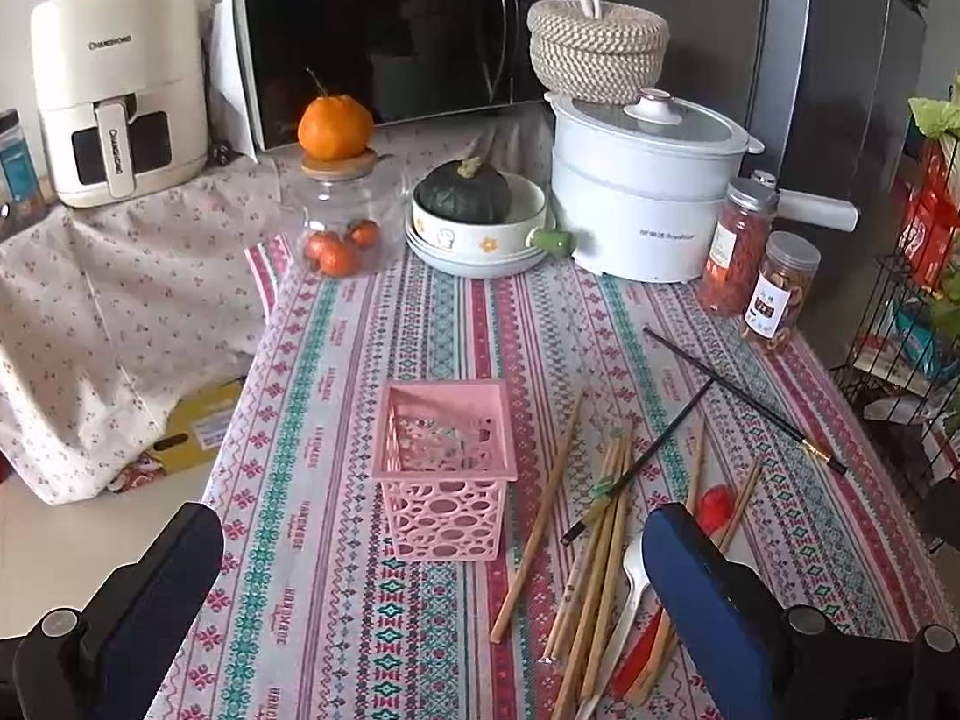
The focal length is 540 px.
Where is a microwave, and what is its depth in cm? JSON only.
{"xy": [410, 25], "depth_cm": 60.7}
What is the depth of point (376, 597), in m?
0.325
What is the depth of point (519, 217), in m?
0.590
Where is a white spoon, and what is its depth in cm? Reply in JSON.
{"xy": [610, 654], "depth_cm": 28.5}
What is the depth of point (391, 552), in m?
0.353
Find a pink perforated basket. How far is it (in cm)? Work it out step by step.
Pixel: (444, 453)
Edge pixels: (444, 382), (444, 559)
Size in pixels = 559 − 382 = 177 px
Real size ≈ 11.8 cm
Distance = focal length × real size ÷ size in pixels = 540 × 11.8 ÷ 177 = 36.0 cm
